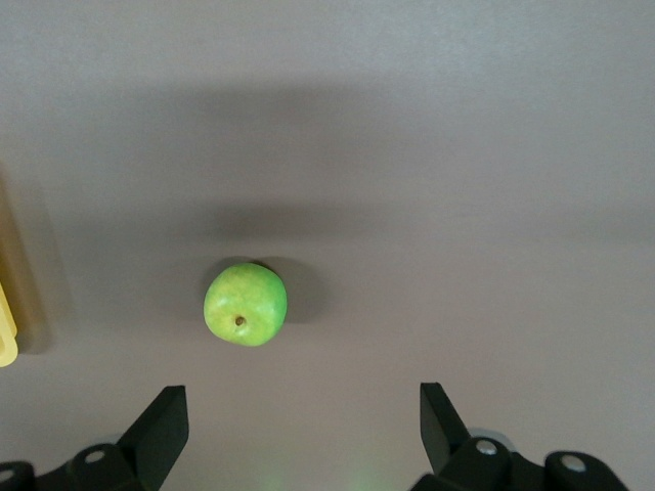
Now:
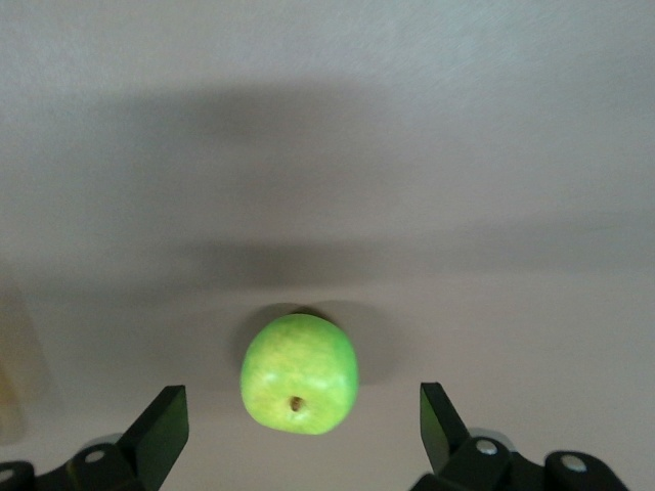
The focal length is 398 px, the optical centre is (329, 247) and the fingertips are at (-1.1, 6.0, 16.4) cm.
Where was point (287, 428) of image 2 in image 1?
[232, 338]
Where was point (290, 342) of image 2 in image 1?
[237, 277]
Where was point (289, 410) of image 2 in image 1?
[234, 324]
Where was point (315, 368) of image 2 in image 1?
[252, 295]
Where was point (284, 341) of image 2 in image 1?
[233, 276]
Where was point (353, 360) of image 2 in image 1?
[283, 296]
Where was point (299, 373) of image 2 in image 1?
[241, 297]
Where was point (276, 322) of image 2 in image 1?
[231, 267]
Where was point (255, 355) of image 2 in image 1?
[213, 286]
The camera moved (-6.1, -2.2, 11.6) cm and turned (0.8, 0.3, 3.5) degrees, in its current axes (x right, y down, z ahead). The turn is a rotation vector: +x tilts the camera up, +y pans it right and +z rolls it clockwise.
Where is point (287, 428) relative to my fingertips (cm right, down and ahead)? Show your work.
In image 1: (232, 338)
Lens distortion: small
With the camera's turn undone = (232, 338) rotated by (-0.8, -0.3, -3.5) degrees = (235, 350)
Parallax in y = 350 - 428 = -78 px
Pixels from centre = 350 - 247 = 103 px
Depth = (focal length · move down - pixels from centre · move ahead) / parallax = (398 · (-2.2) - 103 · 11.6) / (-78) = (-875.6 - 1194.8) / (-78) = -2070.4 / (-78) = 26.5 cm
Right of the camera ≈ -2.9 cm
Down from the camera ≈ 12.2 cm
From the fingertips = (right, down, depth) - fingertips = (-2.9, 12.2, 26.5) - (-1.1, 6.0, 16.4) = (-1.8, 6.2, 10.1) cm
Is that point where the fingertips would close? no
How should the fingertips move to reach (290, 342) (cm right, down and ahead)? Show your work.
In image 1: (237, 277)
Lens distortion: small
With the camera's turn undone = (237, 277) rotated by (-0.8, -0.3, -3.5) degrees = (237, 288)
Parallax in y = 288 - 342 = -54 px
Pixels from centre = 288 - 247 = 41 px
Depth = (focal length · move down - pixels from centre · move ahead) / parallax = (398 · (-2.2) - 41 · 11.6) / (-54) = (-875.6 - 475.6) / (-54) = -1351.2 / (-54) = 25.0 cm
Right of the camera = (x - centre x) · depth / focal length = (290 - 329) · 25.0 / 398 = -2.4 cm
Down from the camera = (y - centre y) · depth / focal length = (342 - 247) · 25.0 / 398 = 6.0 cm
From the fingertips = (right, down, depth) - fingertips = (-2.4, 6.0, 25.0) - (-1.1, 6.0, 16.4) = (-1.3, 0.0, 8.6) cm
Is that point where the fingertips would close? no
